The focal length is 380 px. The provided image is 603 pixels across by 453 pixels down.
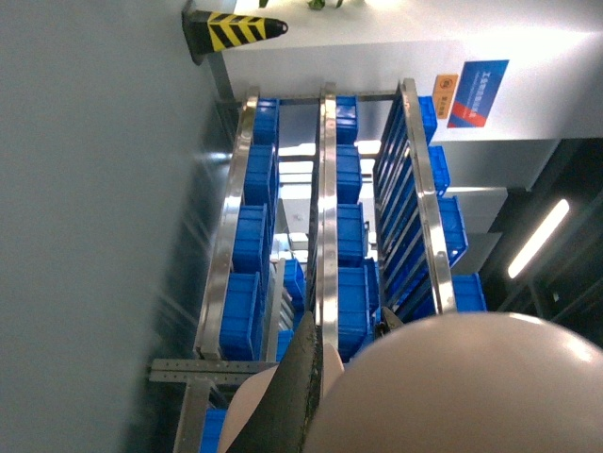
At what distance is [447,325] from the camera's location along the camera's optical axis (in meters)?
0.07

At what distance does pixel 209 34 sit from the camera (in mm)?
2472

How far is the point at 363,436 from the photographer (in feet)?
0.20

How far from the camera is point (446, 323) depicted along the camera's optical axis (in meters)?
0.07

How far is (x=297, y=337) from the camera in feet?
0.31

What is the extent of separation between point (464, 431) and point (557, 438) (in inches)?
0.51

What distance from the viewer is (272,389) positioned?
0.08 m

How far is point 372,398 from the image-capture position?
65 mm

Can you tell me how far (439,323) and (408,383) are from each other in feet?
0.05

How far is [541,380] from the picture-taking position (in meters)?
0.06

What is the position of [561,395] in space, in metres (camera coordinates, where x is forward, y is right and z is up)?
(0.058, 0.039, -0.025)

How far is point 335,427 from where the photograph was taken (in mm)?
66

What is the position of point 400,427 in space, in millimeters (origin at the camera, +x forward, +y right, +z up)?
(61, 14, -31)

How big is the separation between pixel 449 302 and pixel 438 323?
71.21 inches

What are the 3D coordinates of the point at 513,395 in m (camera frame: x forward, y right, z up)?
(0.059, 0.032, -0.025)
